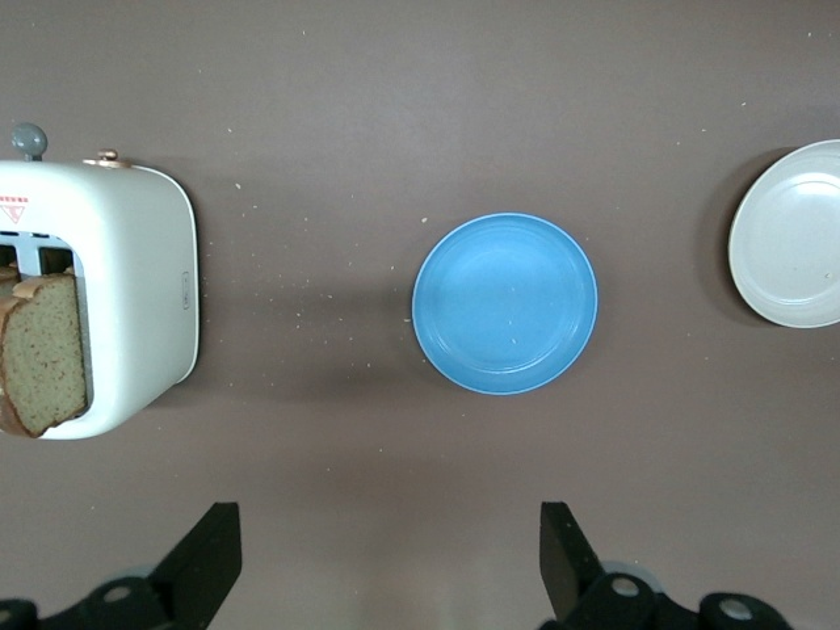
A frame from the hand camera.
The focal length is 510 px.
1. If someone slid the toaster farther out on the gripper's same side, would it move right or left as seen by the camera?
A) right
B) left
B) left
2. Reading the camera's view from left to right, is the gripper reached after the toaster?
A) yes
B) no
A) yes
